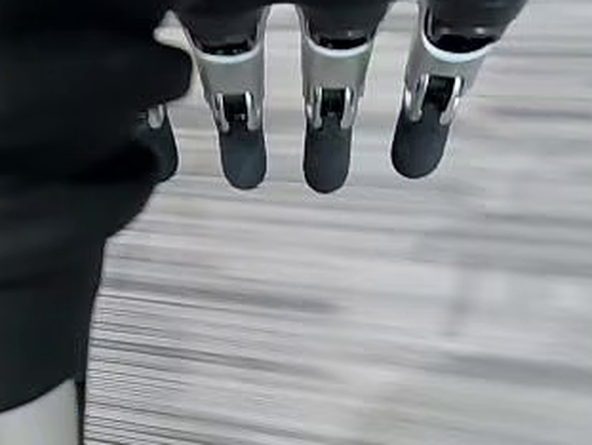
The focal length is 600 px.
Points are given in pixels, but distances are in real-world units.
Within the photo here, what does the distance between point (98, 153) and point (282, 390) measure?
57.5 centimetres

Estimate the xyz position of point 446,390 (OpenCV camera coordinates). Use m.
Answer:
(0.149, 0.168, 0.584)

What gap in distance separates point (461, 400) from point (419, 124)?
469mm

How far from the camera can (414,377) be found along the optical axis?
1.944 feet

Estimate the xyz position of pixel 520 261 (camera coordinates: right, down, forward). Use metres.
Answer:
(0.227, 0.041, 0.620)

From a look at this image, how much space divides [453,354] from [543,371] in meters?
0.085

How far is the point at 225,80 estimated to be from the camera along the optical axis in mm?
160

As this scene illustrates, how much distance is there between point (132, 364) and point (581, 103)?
1.825 ft

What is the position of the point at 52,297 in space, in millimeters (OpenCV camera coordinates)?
(-25, 8, 60)

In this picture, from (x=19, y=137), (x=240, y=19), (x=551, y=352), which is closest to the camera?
(x=19, y=137)

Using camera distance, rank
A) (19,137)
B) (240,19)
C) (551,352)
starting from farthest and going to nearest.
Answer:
(551,352) → (240,19) → (19,137)

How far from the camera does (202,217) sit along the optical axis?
692mm

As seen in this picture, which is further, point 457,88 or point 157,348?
point 157,348

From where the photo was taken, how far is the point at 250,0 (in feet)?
0.310

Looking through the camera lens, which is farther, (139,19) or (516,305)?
(516,305)

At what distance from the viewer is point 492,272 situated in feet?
2.033

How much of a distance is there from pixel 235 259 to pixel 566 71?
15.98 inches

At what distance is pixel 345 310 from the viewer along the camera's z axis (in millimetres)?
627

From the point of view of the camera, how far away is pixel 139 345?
0.652 metres

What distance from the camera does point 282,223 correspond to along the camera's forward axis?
67.3 centimetres

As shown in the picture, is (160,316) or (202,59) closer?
(202,59)

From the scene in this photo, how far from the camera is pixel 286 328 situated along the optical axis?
2.068 feet

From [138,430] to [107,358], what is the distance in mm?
91
